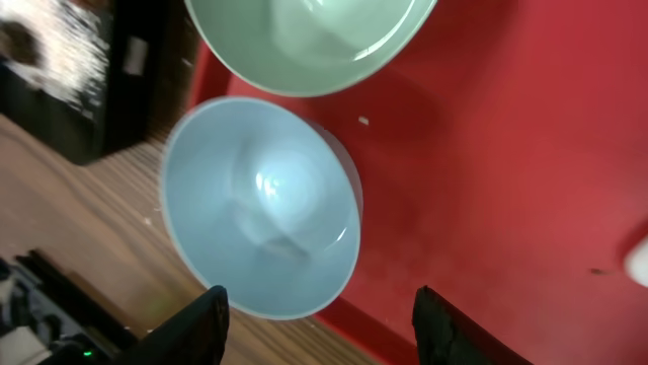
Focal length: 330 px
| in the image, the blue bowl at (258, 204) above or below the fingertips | above |
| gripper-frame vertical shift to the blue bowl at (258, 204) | down: 3.6 centimetres |
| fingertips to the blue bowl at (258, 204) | 13.7 centimetres |
